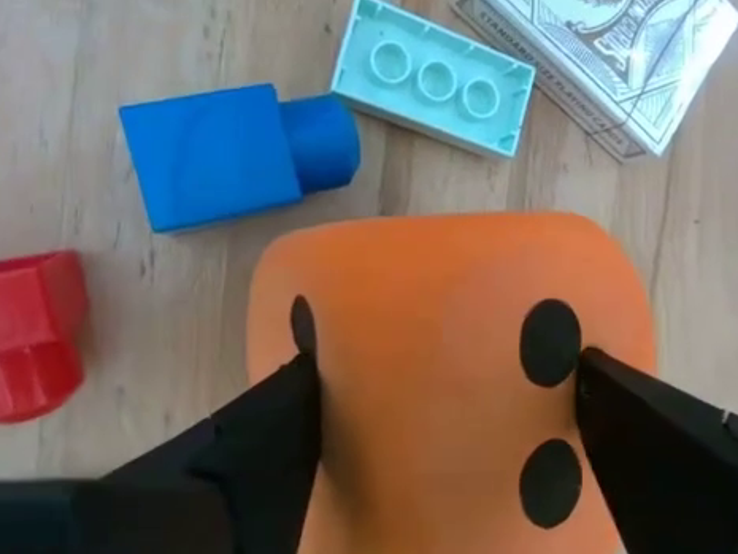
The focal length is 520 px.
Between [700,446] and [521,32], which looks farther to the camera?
[521,32]

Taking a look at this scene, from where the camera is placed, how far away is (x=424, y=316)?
0.281 ft

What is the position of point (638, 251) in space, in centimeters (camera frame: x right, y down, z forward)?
(10.1, -0.9, 18.6)

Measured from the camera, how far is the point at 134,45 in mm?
141

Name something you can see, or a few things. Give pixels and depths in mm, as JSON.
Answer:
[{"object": "light blue block", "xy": [430, 75], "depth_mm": 157}, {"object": "orange dotted die", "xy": [438, 305], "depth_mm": 86}]

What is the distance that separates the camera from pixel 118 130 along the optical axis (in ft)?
0.469

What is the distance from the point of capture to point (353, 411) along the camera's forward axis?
0.290 ft

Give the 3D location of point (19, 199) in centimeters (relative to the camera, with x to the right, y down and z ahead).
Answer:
(-9.2, -2.1, 14.0)

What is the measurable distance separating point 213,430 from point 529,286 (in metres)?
0.057

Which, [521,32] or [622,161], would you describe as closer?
[521,32]

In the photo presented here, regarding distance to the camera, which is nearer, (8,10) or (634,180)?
(8,10)

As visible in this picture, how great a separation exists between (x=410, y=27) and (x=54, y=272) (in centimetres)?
11.7

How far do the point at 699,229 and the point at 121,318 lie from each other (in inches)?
8.04

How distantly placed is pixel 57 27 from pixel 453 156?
4.51 inches

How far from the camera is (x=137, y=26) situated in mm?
141

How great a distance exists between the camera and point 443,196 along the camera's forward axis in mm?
166

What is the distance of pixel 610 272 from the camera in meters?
0.101

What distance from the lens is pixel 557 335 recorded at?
0.094 metres
